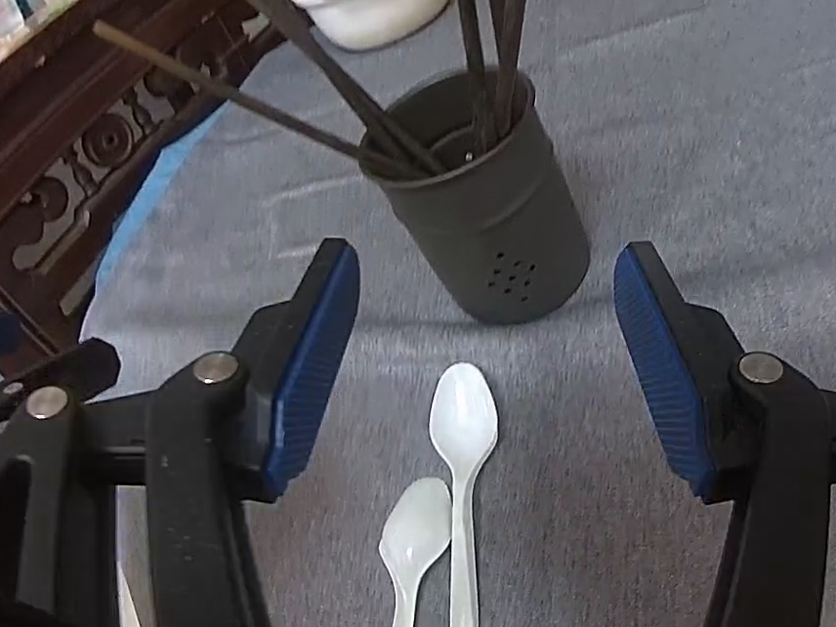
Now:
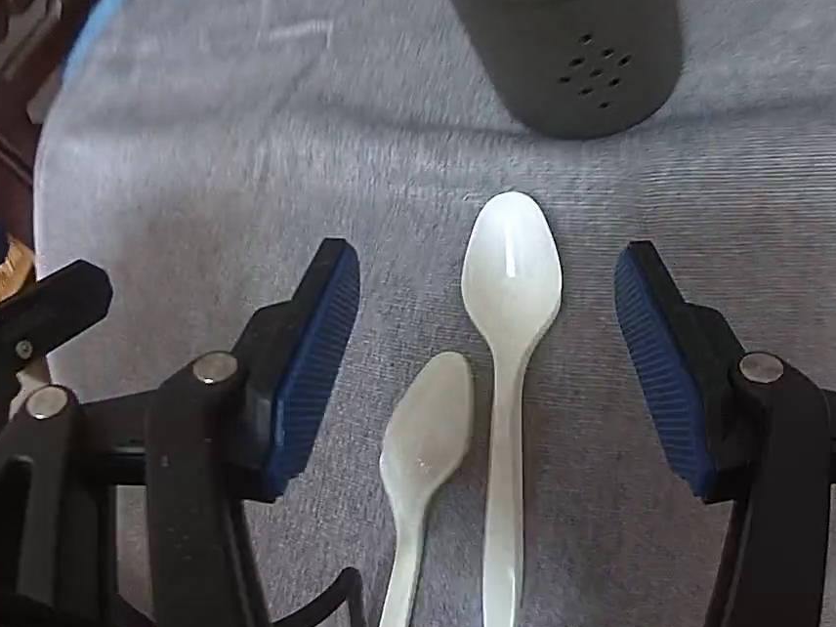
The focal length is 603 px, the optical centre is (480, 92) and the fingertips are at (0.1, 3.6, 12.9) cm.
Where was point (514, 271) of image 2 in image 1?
[464, 417]
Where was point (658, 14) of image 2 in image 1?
[553, 232]
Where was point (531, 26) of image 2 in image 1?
[465, 250]
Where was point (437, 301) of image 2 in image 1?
[415, 442]
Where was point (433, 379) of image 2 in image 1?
[416, 494]
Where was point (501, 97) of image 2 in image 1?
[454, 298]
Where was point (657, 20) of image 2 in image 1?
[553, 237]
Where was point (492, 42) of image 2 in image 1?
[441, 263]
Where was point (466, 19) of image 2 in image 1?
[422, 248]
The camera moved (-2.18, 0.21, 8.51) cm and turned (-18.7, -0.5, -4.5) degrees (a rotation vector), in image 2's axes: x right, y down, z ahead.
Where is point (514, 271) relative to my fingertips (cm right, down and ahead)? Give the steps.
Match in image 1: (464, 417)
Lens distortion: too large to triangulate
Depth by eye ≈ 17.6 cm
Right of the camera ≈ 1.0 cm
Down from the camera ≈ 5.4 cm
From the fingertips = (right, down, depth) − fingertips = (1.0, 5.4, 17.6) − (0.1, 3.6, 12.9) = (0.9, 1.8, 4.7) cm
If I closed now, would that point be between the fingertips? no
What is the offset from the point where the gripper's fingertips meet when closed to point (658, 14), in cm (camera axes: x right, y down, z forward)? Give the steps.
Match in image 1: (553, 232)
Lens distortion: small
With the camera's turn undone = (553, 232) rotated by (18.7, 0.5, 4.5) degrees = (553, 38)
Parallax in x = 553 − 658 = -105 px
Pixels from centre = 553 − 480 = 73 px
Depth = (focal length × move right − pixels from centre × move ahead) / parallax = (603 × (-2.18) − 73 × 8.51) / (-105) = (-1314.54 − 621.23) / (-105) = -1935.77 / (-105) = 18.4 cm
Right of the camera ≈ 5.6 cm
Down from the camera ≈ -2.5 cm
From the fingertips = (right, down, depth) − fingertips = (5.6, -2.5, 18.4) − (0.1, 3.6, 12.9) = (5.5, -6.1, 5.5) cm
If I closed now, would that point be between the fingertips? no
